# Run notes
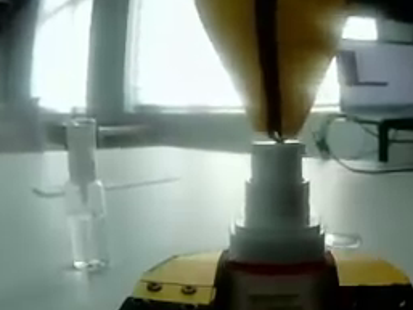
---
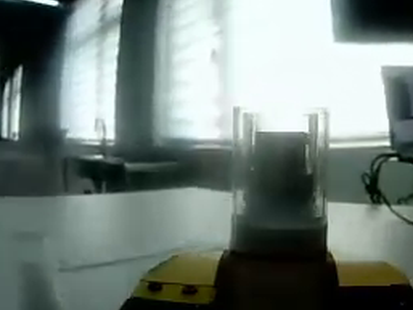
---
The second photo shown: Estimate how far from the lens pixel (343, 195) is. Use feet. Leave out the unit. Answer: 4.3
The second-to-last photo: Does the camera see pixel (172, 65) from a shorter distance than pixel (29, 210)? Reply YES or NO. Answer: NO
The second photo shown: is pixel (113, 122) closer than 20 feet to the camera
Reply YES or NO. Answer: YES
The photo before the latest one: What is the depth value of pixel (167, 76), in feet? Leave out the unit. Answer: 7.0
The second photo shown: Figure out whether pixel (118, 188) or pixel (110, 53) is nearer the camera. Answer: pixel (118, 188)
